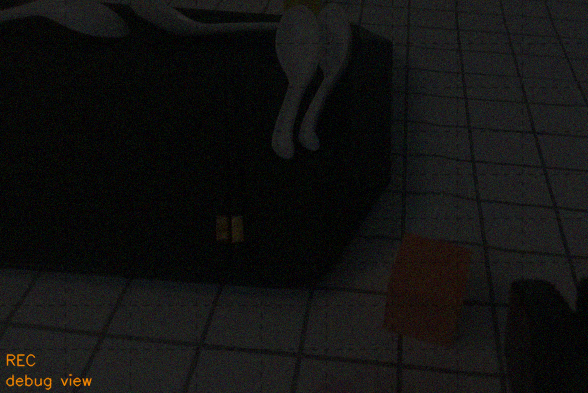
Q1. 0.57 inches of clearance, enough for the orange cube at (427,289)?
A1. no

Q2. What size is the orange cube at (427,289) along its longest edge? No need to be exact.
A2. ~2 inches

